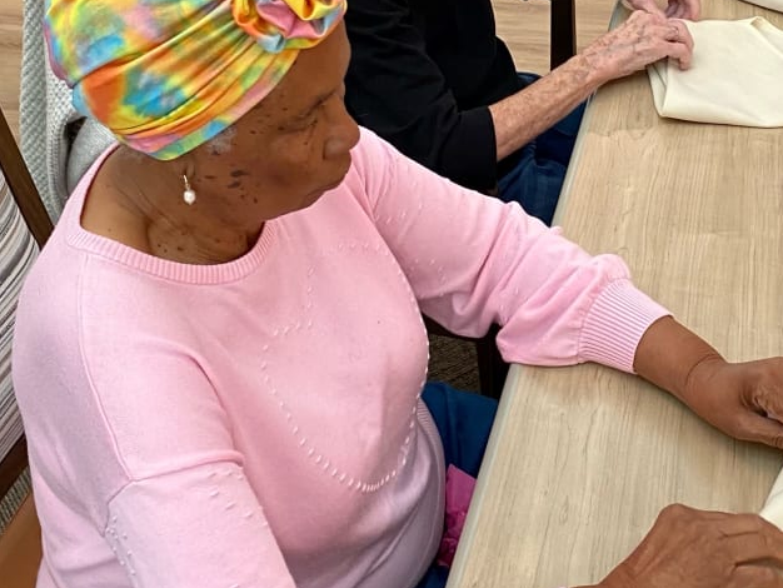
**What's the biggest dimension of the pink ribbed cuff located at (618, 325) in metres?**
0.09

